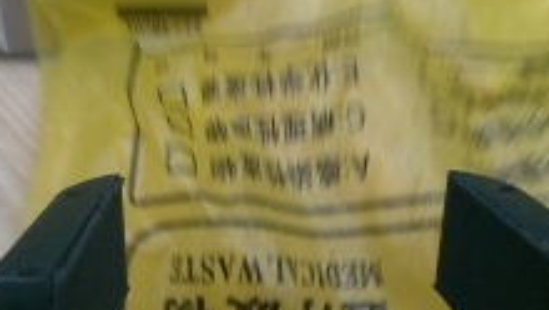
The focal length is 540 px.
**Camera-to-point [178, 258] range?**
12.1 cm.

**Report the depth value at point [338, 183].**
14.2 cm.

**From this vantage point, how far off is point [393, 133]?**
15.2 cm.

**What's the camera's distance to point [260, 131]?**
15.1 cm.

